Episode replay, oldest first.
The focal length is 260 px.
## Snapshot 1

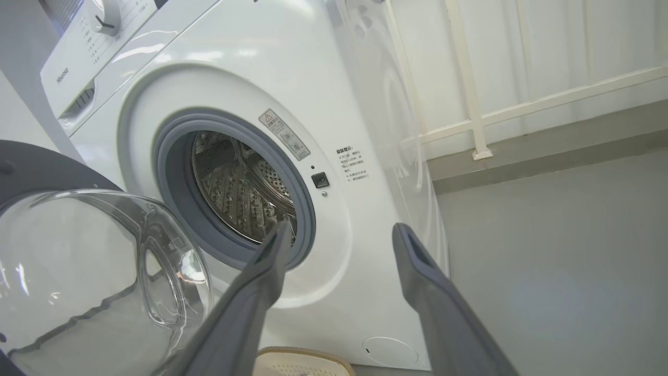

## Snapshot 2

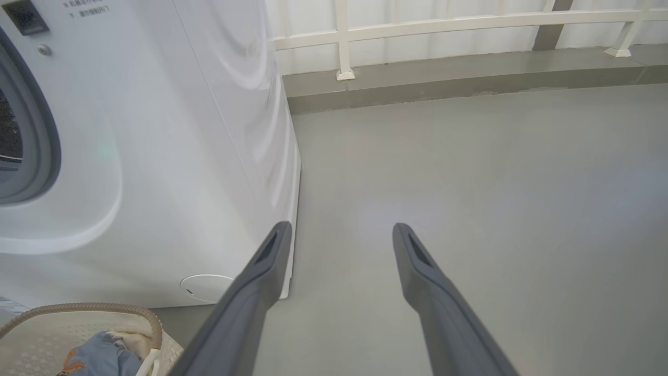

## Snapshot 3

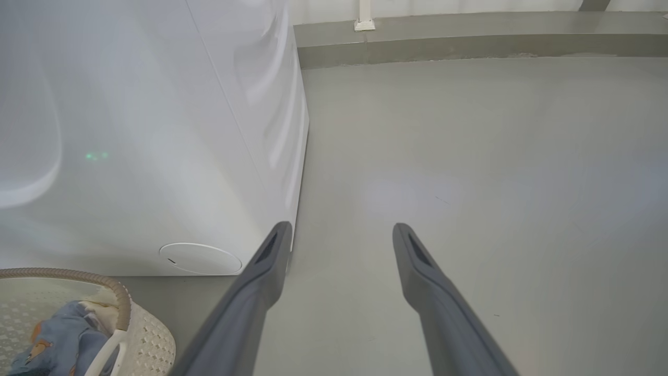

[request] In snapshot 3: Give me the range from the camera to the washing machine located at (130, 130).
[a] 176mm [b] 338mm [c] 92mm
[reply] a
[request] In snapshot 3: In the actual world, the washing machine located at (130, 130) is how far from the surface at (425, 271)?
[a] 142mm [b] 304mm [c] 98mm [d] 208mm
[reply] d
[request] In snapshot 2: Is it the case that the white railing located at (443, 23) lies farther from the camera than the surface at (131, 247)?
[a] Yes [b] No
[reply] a
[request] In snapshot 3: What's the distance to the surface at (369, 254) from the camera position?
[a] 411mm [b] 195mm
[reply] a
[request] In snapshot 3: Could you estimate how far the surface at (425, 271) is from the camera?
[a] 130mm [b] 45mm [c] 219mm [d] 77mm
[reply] d
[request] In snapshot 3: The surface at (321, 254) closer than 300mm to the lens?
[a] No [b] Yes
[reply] a
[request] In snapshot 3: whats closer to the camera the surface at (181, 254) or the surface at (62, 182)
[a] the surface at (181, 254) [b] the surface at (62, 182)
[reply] b
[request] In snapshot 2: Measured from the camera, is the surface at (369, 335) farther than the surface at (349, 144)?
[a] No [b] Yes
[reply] a
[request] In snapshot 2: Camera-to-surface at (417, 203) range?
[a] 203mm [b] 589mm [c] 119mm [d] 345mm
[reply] b
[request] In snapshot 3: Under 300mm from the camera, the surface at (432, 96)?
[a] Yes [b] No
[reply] b
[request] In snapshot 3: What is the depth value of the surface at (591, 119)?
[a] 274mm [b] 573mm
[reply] b
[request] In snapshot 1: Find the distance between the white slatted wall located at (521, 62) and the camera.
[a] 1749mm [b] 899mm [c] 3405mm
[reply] b
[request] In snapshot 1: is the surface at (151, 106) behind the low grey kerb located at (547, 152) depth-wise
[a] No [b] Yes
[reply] a
